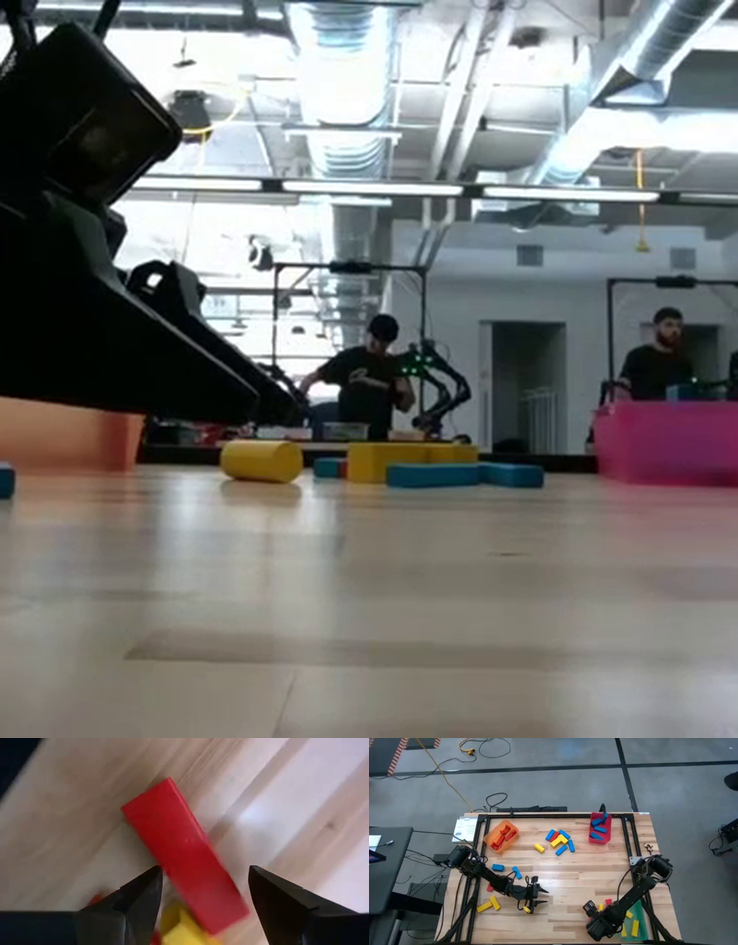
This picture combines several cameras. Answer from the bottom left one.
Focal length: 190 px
Before approaching the red block at (183, 888), how far must I move horizontally and vertically to be lined up?
Slide 0.5in to the left and 0.2in down.
Do I correct left or right to get aligned with the yellow block at (184, 927)?
Pretty sure it's left.
What's the depth to the yellow block at (184, 927)?
The yellow block at (184, 927) sits about 3.9in away.
